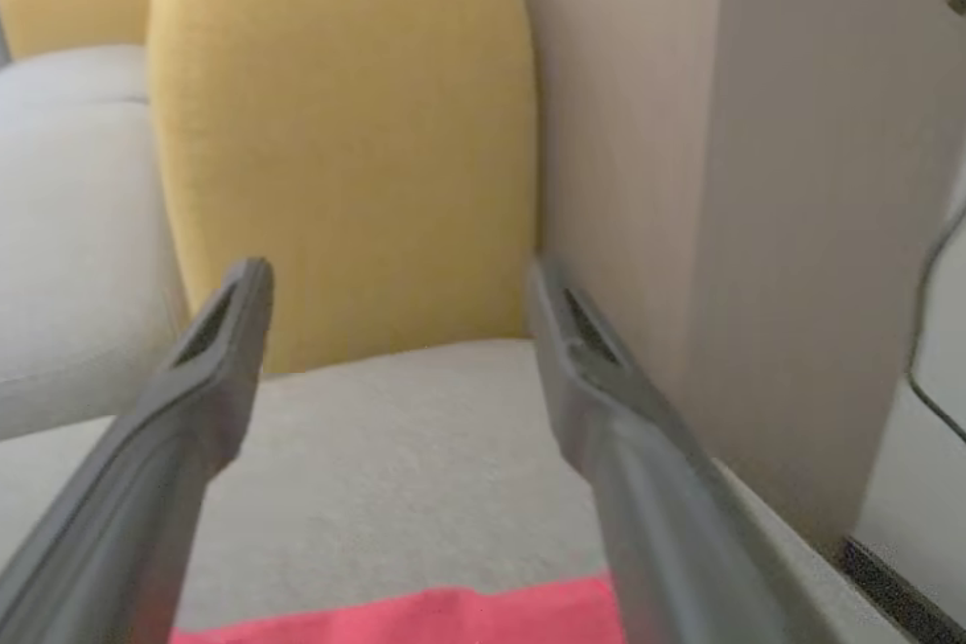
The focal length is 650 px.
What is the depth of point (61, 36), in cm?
250.7
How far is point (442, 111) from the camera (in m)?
0.503
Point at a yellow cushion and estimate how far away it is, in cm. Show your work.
Position in the image: (340, 35)
Edge pixels: (158, 151), (535, 94)
Span in the image = sqrt((535 - 158)**2 + (151 - 94)**2) = 381 px
Physical span ~ 29.5 cm
Distance from the camera = focal length * physical span / span in the image = 650 * 29.5 / 381 = 50.3 cm
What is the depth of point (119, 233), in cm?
77.0
